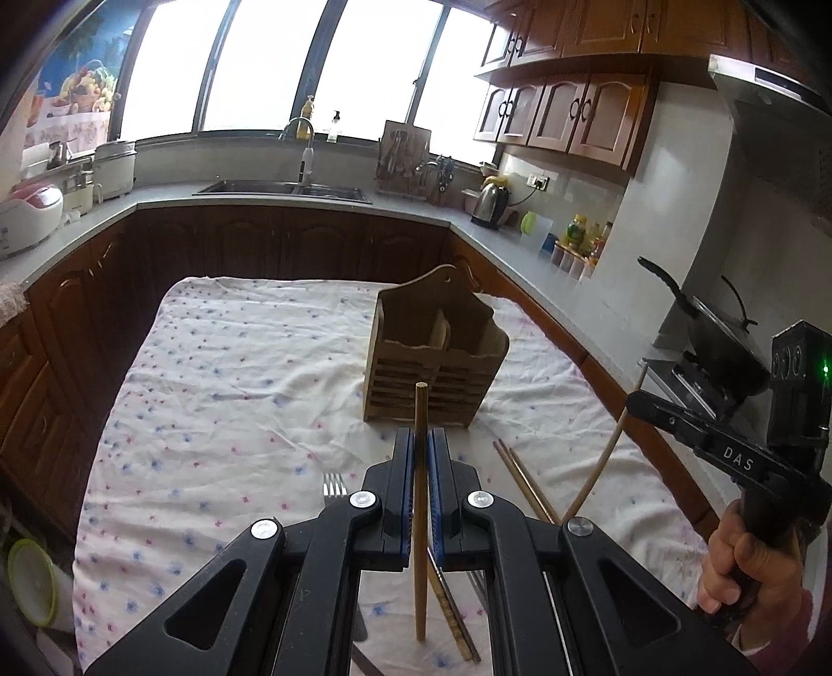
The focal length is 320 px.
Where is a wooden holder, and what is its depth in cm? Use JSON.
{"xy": [434, 364], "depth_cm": 34.6}
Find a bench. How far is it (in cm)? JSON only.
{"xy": [218, 364], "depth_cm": 38.2}
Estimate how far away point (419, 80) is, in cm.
142.2
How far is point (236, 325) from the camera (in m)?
0.459
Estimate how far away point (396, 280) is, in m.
1.459
